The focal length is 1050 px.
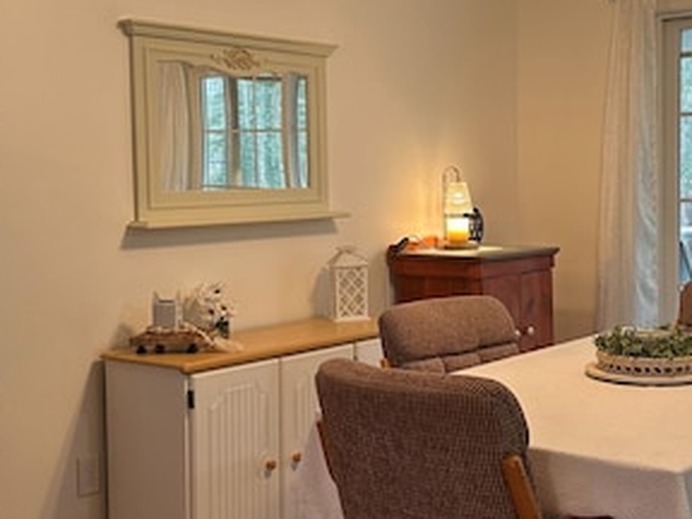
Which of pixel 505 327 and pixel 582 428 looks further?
pixel 505 327

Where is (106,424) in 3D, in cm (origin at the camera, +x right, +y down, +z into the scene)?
(-75, 52, 345)

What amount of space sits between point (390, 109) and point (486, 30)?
2.60ft

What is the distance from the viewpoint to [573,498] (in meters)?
2.10

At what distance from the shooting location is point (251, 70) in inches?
150

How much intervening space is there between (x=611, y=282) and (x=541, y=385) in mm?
2024

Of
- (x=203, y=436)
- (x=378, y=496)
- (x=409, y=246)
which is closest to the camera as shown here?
(x=378, y=496)

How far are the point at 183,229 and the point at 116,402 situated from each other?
0.62 m

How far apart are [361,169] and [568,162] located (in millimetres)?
1163

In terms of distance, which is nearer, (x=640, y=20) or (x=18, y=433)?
(x=18, y=433)

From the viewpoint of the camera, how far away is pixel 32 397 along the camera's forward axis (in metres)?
3.27

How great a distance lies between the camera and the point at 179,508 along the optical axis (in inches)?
127

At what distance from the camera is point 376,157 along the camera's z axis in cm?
434

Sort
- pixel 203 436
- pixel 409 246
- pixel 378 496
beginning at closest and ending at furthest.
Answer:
pixel 378 496, pixel 203 436, pixel 409 246

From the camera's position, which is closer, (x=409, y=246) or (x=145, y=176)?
(x=145, y=176)

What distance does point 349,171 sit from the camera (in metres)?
4.23

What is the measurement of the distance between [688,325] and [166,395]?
1756 millimetres

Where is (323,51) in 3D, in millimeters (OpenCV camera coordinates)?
(-84, -798, 4040)

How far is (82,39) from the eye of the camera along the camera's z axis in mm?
3343

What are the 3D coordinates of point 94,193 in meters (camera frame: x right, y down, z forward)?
(-0.78, -0.21, 3.38)

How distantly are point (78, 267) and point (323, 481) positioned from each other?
119cm

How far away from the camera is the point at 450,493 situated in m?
2.02

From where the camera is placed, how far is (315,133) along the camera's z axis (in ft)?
13.2
